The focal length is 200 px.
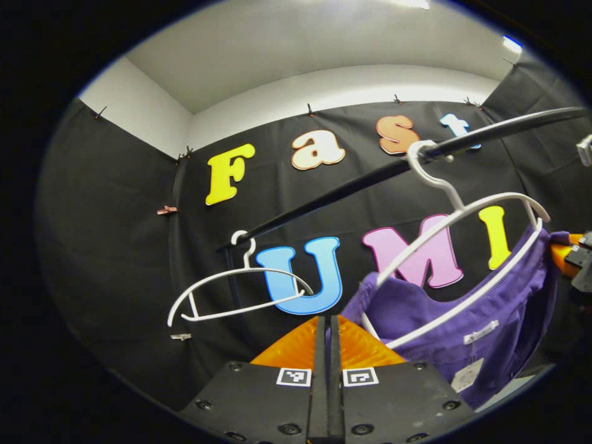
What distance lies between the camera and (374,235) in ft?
2.143

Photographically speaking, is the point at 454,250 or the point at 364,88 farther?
the point at 364,88

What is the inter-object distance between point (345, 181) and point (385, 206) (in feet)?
0.654

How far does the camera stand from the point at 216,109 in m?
1.648

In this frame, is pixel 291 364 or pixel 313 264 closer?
pixel 291 364

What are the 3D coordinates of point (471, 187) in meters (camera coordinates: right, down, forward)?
(0.729, -0.176, 0.576)

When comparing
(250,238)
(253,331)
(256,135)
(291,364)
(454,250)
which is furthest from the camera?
(256,135)

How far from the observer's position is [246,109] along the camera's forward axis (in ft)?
4.852

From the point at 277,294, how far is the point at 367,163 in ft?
2.306

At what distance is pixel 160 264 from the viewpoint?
78.4 cm

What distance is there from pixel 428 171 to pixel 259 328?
103.5 cm

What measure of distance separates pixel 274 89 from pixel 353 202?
158.9 centimetres

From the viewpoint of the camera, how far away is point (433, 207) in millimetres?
616

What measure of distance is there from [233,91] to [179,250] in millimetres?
1898

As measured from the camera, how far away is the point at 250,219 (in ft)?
2.706

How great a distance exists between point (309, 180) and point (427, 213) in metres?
0.498

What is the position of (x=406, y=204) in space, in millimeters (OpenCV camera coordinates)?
(413, -77, 655)

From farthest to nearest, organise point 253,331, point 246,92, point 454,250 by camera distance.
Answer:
point 246,92
point 253,331
point 454,250

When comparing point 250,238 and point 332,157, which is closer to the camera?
point 250,238

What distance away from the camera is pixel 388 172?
0.191 meters

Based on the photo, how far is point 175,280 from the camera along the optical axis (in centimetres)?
81.2

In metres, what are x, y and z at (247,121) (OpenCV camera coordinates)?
(-0.434, -0.932, 1.414)

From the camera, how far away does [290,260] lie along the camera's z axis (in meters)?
0.727
